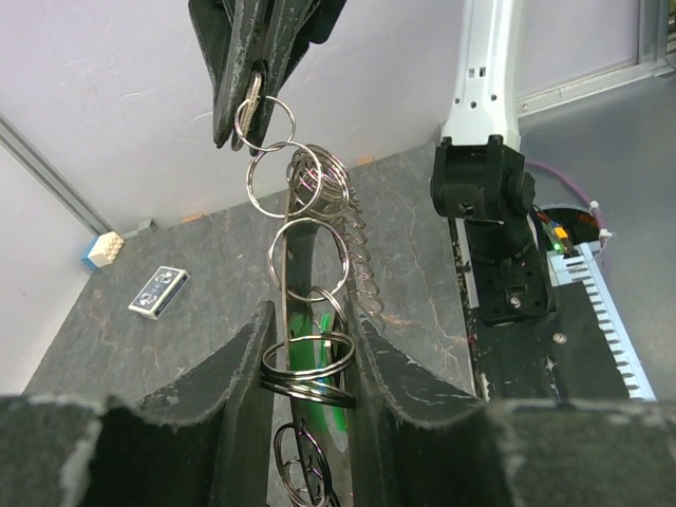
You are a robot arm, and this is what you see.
Can you tell me which is farther away, the surface at (174, 218) or the surface at (580, 355)? Format: JSON Answer: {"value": "surface at (174, 218)"}
Estimate the distance between the camera and the surface at (335, 56). Report lengths in centimetres. Format: JSON Answer: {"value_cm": 68.8}
Compared to the surface at (239, 83), how much farther from the lens is the surface at (667, 68), in centimetres? Format: JSON Answer: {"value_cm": 48.8}
depth from camera for the surface at (188, 126)
Report lengths in centimetres. Format: JSON Answer: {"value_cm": 78.6}
I need the actual distance from the surface at (5, 42) to the surface at (188, 126), not the on-screen one. Report lengths in centimetres. Format: JSON Answer: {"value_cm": 30.5}
What's the z-distance of the surface at (5, 42) from the camera, in centimetres? Format: JSON Answer: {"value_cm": 69.6}
